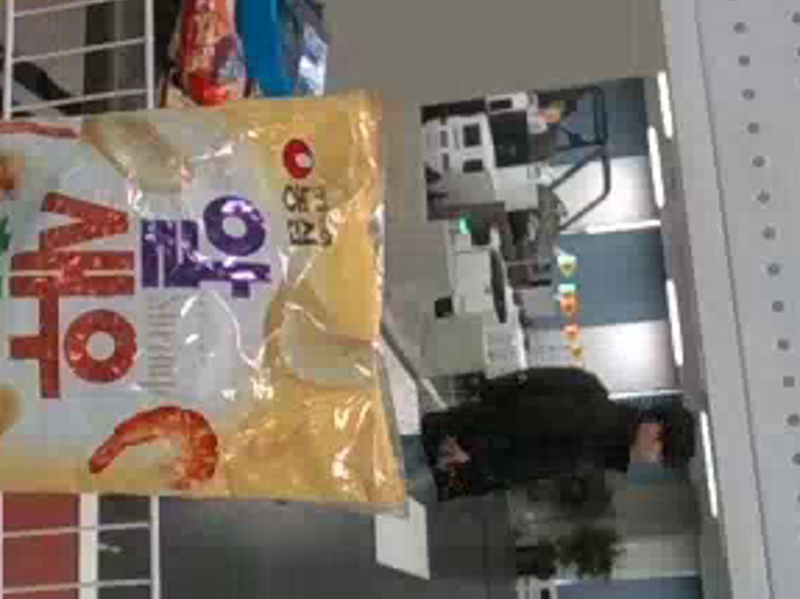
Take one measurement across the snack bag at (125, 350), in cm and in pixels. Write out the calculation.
Physical span ~ 15.5 cm
Endpoints: (125, 115), (125, 491)
Apparent span = 491 - 115 = 376 px
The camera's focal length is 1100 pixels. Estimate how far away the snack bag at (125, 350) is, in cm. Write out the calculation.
Depth = focal length * physical span / apparent span = 1100 * 15.5 / 376 = 45.3 cm
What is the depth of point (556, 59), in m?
2.365
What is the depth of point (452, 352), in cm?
741.0
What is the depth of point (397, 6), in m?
2.183
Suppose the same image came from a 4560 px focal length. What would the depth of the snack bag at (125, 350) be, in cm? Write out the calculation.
Depth = focal length * physical span / apparent span = 4560 * 15.5 / 376 = 188.0 cm
